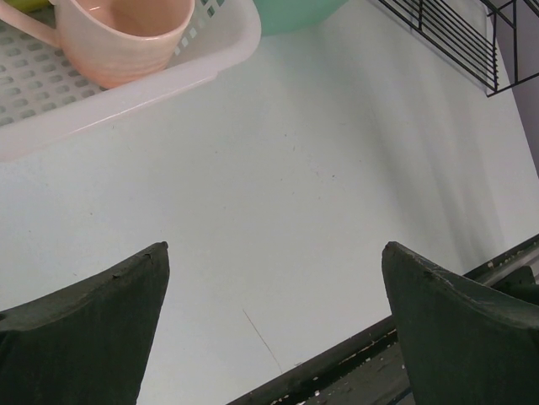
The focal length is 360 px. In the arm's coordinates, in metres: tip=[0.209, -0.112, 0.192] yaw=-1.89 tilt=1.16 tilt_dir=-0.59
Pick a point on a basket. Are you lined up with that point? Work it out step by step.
Basket: at (7, 99)
Going straight down, the gripper lands at: (164, 266)
Gap right in the image: about -0.124 m
Gap up in the image: about 0.120 m
Image right, in the arm's axes = (cos(yaw), sin(yaw)) = (cos(-1.89), sin(-1.89)) = (-0.314, -0.949)
Image up, in the arm's axes = (-sin(yaw), cos(yaw)) = (0.949, -0.314)
Move = gap right * image right + gap up * image up = -0.124 * (-0.314, -0.949) + 0.120 * (0.949, -0.314) = (0.153, 0.080) m
Target = tip + move = (0.209, -0.112) + (0.153, 0.080) = (0.362, -0.032) m
Distance to move = sqrt(0.153^2 + 0.080^2) = 0.173 m
Lined up (within 0.02 m)? 0.173 >= 0.02, so no
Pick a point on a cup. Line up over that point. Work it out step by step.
Cup: at (116, 35)
Going straight down, the gripper lands at: (164, 266)
Gap right in the image: about -0.061 m
Gap up in the image: about 0.138 m
Image right, in the arm's axes = (cos(yaw), sin(yaw)) = (cos(-1.89), sin(-1.89)) = (-0.314, -0.949)
Image up, in the arm's axes = (-sin(yaw), cos(yaw)) = (0.949, -0.314)
Move = gap right * image right + gap up * image up = -0.061 * (-0.314, -0.949) + 0.138 * (0.949, -0.314) = (0.150, 0.015) m
Target = tip + move = (0.209, -0.112) + (0.150, 0.015) = (0.359, -0.097) m
Distance to move = sqrt(0.150^2 + 0.015^2) = 0.151 m
Lined up before moving (within 0.02 m)? 0.151 >= 0.02, so no
